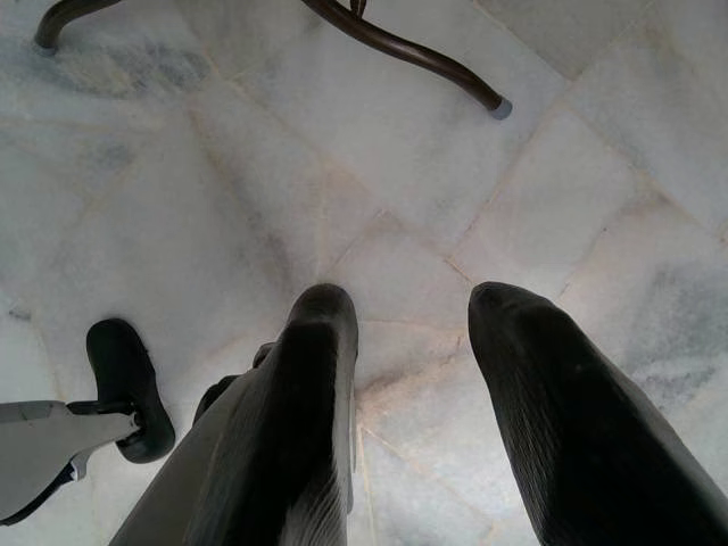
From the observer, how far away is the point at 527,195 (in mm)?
628

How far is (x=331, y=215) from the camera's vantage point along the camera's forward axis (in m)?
0.63

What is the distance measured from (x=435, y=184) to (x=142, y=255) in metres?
0.41

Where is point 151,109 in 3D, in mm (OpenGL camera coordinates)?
(-296, 220, -634)

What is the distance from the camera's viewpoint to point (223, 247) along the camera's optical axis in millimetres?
629

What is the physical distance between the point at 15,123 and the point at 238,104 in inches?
12.37

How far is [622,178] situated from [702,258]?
15.6 cm

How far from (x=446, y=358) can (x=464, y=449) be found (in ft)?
0.42

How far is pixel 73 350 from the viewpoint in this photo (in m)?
0.63

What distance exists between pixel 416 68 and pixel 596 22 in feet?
0.85

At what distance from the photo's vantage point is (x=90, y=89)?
0.64 meters

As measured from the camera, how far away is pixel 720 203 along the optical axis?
0.62 m

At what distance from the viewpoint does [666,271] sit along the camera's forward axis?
625mm

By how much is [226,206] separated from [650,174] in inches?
23.07

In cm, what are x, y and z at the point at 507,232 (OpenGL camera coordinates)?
(19.8, 4.8, -62.7)

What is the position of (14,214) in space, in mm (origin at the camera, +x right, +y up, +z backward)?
(-487, 74, -632)

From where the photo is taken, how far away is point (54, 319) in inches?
24.70

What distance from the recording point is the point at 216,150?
632 millimetres
